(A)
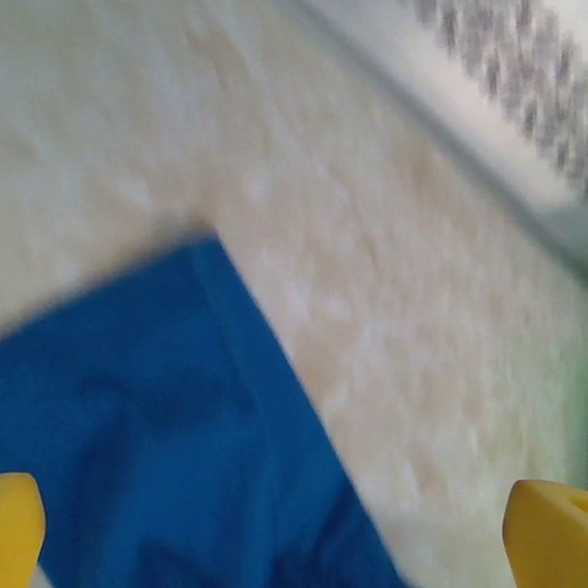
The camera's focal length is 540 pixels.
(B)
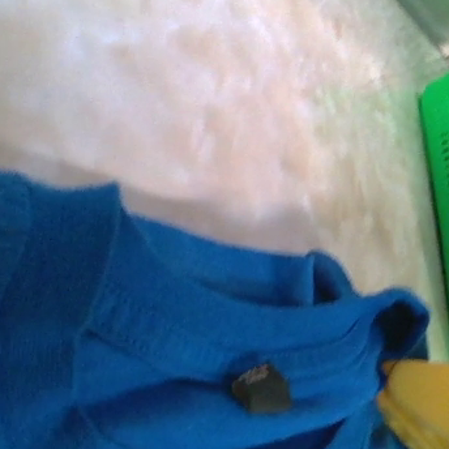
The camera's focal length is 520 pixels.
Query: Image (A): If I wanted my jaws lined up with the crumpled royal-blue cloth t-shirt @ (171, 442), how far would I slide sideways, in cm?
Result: 4.7 cm left or so.
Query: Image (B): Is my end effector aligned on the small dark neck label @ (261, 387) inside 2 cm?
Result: no
